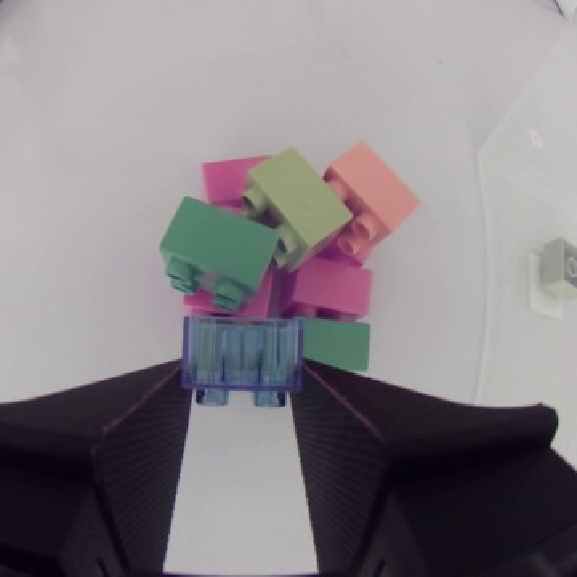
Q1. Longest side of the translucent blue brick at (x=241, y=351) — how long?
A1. Somewhere around 30 mm.

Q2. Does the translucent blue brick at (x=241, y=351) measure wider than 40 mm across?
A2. No.

